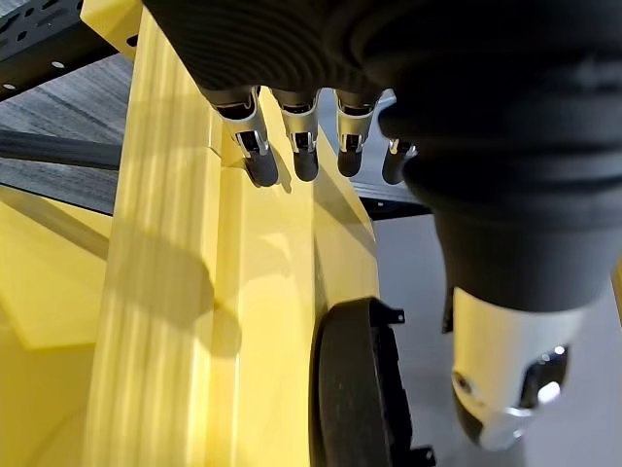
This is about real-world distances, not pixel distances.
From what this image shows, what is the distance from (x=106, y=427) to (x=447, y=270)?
0.421 feet

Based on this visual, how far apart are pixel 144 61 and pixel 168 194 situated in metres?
0.08

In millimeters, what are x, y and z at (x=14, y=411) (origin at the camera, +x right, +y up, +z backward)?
(-332, -175, -328)

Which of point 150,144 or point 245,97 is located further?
point 150,144

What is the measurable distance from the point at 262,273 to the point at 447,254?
3.53 inches

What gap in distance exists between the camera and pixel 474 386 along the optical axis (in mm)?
71

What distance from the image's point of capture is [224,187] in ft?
0.42

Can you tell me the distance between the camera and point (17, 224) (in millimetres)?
366

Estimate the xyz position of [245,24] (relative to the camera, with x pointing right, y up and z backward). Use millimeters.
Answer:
(-15, 46, -63)

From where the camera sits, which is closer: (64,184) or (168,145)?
(168,145)

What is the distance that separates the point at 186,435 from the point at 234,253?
0.06m

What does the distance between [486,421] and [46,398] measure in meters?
0.48

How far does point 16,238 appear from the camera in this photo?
361 mm

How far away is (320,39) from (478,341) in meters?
0.07

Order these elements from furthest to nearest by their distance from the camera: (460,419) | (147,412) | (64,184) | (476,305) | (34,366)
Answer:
1. (64,184)
2. (34,366)
3. (147,412)
4. (460,419)
5. (476,305)

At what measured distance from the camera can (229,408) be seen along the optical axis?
0.354 feet

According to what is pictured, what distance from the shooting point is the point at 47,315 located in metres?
0.38

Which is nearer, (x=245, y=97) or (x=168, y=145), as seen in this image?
(x=245, y=97)

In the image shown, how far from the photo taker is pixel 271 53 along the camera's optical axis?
0.228 feet

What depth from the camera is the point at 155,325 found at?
114mm

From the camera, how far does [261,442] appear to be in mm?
121

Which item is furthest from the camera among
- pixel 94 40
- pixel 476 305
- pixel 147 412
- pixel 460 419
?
pixel 94 40

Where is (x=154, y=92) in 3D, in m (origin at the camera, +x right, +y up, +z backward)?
(-0.077, 0.074, -0.143)
